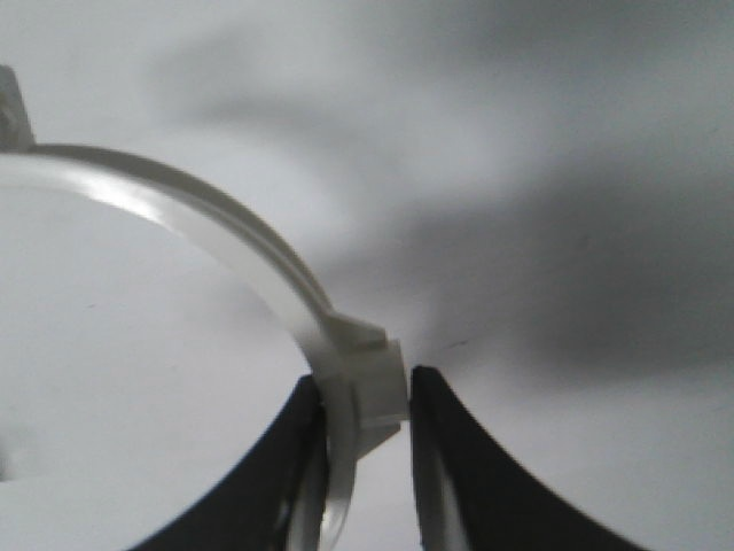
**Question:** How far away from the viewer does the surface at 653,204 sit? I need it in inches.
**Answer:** 6 in

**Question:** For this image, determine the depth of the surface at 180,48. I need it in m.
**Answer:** 0.16 m

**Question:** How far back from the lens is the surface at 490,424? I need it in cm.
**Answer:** 18 cm

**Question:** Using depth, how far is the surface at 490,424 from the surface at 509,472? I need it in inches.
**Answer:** 5 in

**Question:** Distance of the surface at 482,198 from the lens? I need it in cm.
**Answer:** 16 cm

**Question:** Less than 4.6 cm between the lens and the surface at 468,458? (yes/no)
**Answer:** no

